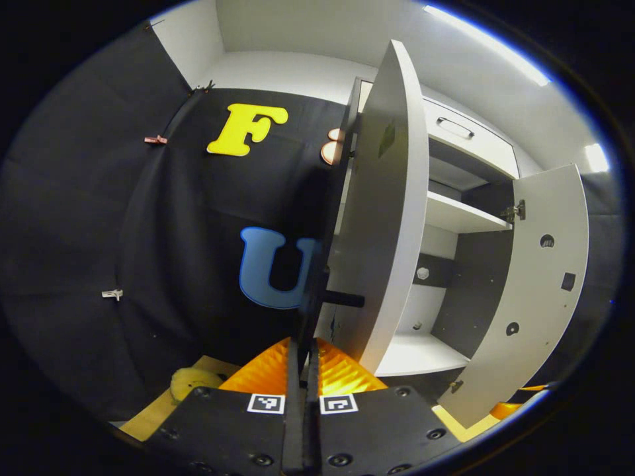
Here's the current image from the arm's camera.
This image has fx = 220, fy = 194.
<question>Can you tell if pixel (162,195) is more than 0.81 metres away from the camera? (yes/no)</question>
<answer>No.</answer>
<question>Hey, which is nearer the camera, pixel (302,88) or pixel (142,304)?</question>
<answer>The nearer to the camera, of pixel (302,88) and pixel (142,304), is pixel (142,304).</answer>
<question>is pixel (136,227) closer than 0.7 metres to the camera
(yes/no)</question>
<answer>Yes.</answer>
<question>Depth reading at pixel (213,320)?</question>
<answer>Relative to the camera, pixel (213,320) sits at a depth of 0.455 metres.</answer>
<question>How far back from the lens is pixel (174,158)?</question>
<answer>The camera's distance to pixel (174,158) comes out to 0.461 metres.</answer>
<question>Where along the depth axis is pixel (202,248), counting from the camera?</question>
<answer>Pixel (202,248) is at a depth of 0.461 metres.</answer>
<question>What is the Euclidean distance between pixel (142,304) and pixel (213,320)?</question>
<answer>The vector from pixel (142,304) to pixel (213,320) has a length of 0.246 metres.</answer>
